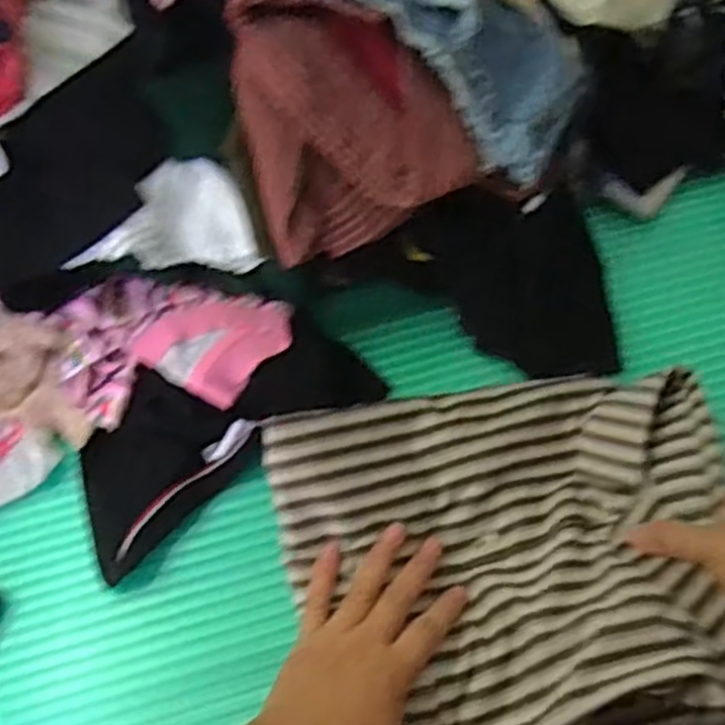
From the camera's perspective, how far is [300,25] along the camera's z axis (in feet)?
1.693

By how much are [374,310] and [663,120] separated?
0.313m

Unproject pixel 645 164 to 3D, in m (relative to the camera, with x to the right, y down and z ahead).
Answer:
(0.255, -0.178, 0.705)

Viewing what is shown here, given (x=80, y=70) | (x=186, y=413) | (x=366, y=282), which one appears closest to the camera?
(x=80, y=70)

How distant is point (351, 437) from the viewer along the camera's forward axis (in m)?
0.525

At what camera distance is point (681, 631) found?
17.10 inches

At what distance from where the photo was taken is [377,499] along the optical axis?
0.521m

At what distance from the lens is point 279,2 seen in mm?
509

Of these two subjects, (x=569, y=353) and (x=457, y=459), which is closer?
(x=457, y=459)

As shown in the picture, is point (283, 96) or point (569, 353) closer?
point (283, 96)

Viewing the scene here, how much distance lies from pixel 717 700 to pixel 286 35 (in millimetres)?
468

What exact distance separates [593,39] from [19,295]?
0.509 meters

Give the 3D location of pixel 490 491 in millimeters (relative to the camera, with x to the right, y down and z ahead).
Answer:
(86, 86, 520)

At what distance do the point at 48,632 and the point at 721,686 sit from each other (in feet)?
1.357

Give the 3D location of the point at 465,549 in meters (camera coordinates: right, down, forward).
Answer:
(0.068, 0.123, 0.512)

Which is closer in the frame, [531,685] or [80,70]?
[531,685]

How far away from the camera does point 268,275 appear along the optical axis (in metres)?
0.569

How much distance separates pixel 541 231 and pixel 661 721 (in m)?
0.341

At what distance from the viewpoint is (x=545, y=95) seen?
0.574m

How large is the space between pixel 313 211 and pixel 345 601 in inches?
10.09

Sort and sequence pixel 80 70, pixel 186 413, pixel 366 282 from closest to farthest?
pixel 80 70
pixel 186 413
pixel 366 282

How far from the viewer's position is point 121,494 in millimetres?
567

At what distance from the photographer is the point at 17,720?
19.88 inches
